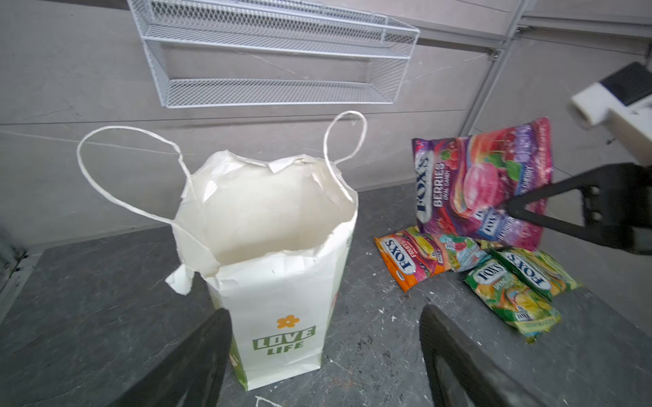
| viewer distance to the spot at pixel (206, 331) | 3 in |
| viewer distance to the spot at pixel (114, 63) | 15 in |
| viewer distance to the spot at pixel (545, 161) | 9 in |
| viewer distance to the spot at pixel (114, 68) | 15 in |
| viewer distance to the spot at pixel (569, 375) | 15 in |
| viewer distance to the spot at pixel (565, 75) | 22 in |
